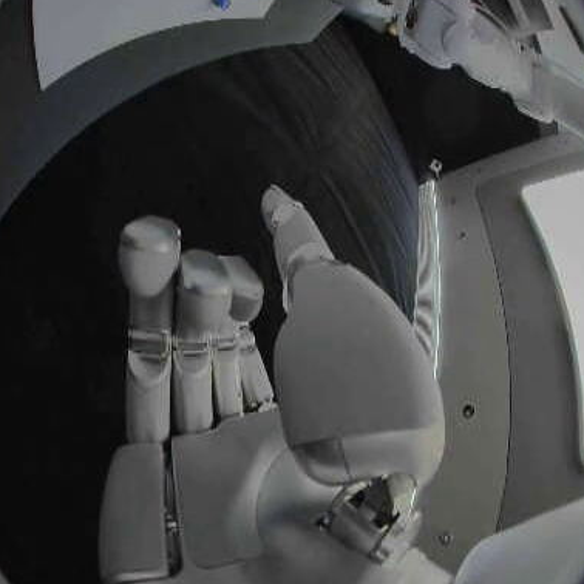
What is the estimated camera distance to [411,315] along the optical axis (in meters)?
1.594

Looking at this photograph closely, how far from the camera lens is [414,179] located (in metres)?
2.440

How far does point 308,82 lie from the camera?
103.1 cm

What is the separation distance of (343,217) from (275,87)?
2.121 ft

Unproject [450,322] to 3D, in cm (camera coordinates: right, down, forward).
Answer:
(131.3, 20.0, 144.8)

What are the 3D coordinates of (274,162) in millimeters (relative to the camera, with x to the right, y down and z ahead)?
(-68, -421, 785)

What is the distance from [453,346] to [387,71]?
252.1cm

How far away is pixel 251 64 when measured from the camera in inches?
29.31

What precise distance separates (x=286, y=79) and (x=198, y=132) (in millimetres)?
664

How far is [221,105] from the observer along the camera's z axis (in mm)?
630

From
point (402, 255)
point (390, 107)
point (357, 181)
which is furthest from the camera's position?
point (390, 107)

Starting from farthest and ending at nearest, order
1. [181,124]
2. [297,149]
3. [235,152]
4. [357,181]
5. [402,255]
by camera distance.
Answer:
1. [402,255]
2. [357,181]
3. [297,149]
4. [235,152]
5. [181,124]

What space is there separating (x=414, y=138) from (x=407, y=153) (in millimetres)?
208

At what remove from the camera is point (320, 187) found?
97.1 centimetres

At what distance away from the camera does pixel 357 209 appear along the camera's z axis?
3.911 feet

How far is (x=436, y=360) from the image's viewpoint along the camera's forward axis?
1355mm

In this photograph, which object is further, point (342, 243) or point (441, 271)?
point (441, 271)

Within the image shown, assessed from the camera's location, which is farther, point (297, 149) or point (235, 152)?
point (297, 149)

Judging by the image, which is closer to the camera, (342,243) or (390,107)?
(342,243)

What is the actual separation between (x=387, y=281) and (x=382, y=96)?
213.8cm

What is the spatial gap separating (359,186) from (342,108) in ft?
1.679

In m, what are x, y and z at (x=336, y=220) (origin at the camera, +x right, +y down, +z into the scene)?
(0.226, -0.292, 1.028)

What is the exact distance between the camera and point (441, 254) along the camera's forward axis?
1829mm
